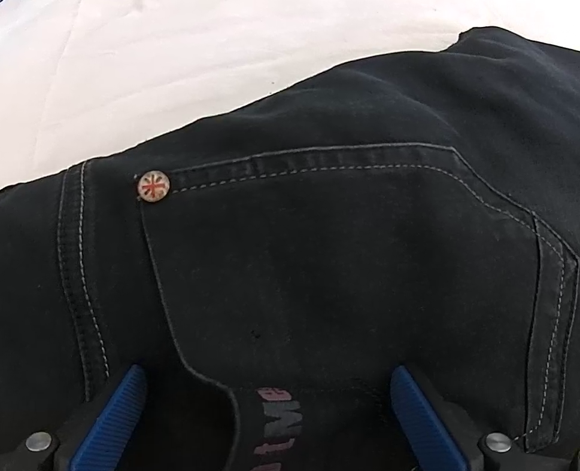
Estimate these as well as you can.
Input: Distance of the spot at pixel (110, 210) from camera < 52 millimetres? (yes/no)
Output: no
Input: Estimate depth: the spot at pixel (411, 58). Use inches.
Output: 6.0
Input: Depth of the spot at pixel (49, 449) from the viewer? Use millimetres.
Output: 56
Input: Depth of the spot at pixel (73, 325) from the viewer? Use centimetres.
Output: 10.5
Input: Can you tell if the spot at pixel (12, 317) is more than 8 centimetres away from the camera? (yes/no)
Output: yes
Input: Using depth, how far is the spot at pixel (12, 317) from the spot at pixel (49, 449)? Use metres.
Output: 0.074
